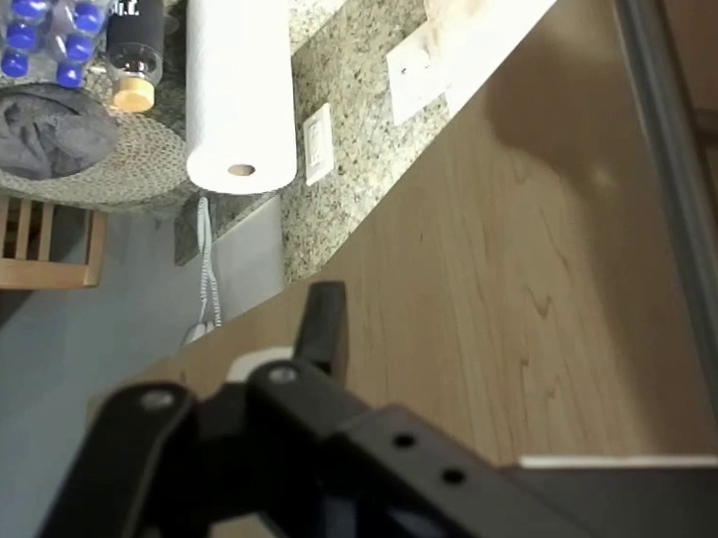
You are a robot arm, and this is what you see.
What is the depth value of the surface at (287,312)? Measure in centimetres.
Roughly 55.1 cm
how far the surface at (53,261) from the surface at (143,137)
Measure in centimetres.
Roughly 63.3 cm
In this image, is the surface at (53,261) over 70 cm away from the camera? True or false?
True
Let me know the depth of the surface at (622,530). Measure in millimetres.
Roughly 83 mm
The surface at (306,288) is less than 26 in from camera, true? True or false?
True
